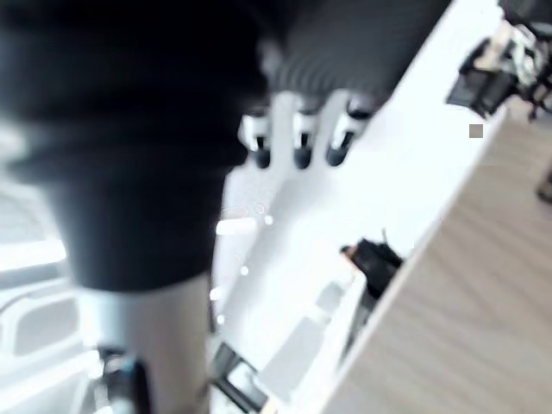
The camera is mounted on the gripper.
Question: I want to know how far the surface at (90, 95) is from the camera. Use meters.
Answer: 0.057 m from the camera.

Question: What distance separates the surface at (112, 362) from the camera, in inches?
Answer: 4.0 in, roughly.

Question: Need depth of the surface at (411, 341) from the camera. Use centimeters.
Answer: The surface at (411, 341) sits about 22.7 cm away.

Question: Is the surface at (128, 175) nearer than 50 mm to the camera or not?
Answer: No.

